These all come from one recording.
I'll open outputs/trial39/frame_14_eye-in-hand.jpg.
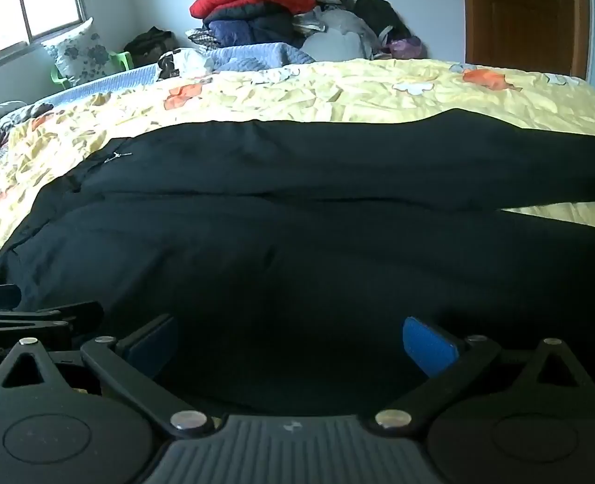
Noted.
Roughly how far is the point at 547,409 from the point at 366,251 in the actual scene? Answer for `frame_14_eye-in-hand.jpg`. About 16.8 centimetres.
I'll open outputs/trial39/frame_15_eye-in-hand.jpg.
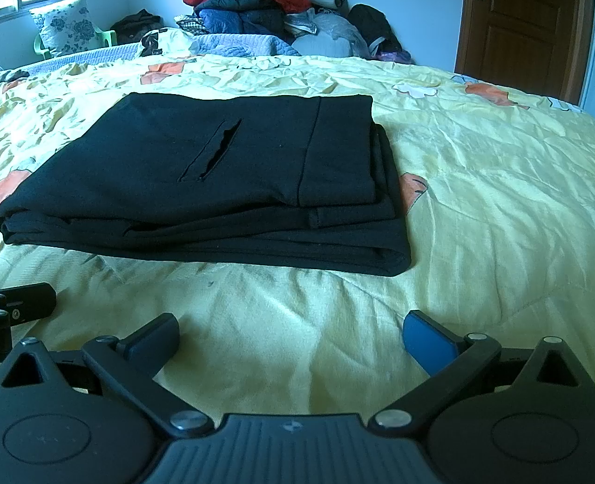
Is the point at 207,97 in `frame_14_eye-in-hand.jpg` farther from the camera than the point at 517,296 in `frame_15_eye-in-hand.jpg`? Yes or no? Yes.
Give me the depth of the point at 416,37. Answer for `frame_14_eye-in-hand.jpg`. About 194.6 centimetres.
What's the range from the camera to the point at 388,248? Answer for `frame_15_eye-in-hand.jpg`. About 16.9 centimetres.
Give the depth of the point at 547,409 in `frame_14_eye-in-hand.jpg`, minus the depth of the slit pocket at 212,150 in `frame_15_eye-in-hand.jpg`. -17.7 centimetres.
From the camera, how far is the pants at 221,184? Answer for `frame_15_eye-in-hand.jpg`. About 19.2 centimetres.
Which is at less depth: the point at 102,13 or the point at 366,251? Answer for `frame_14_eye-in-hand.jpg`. The point at 366,251.
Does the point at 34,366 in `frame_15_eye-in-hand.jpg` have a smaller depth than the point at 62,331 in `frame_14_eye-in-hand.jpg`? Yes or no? Yes.
